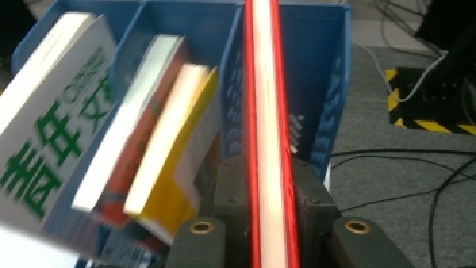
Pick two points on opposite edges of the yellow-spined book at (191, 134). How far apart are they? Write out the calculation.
Real size ≈ 15.5 cm
Opposite edges: (152, 231), (216, 73)
Apparent size = √((216 − 152)² + (231 − 73)²) = 170 px
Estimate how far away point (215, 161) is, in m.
0.335
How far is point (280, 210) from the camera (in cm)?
7.7
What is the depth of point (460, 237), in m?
1.007
